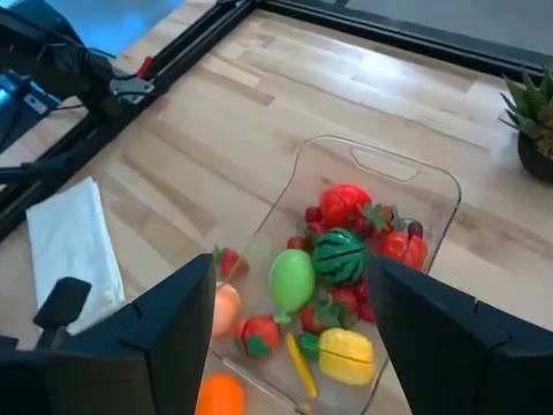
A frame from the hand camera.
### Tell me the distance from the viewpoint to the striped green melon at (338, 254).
About 39.4 cm.

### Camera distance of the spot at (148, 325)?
About 6.4 cm.

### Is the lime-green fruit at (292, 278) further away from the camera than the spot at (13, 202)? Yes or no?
No.

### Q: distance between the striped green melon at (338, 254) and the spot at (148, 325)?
About 34.3 cm.

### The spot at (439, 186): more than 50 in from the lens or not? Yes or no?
No.

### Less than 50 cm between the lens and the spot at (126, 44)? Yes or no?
No.

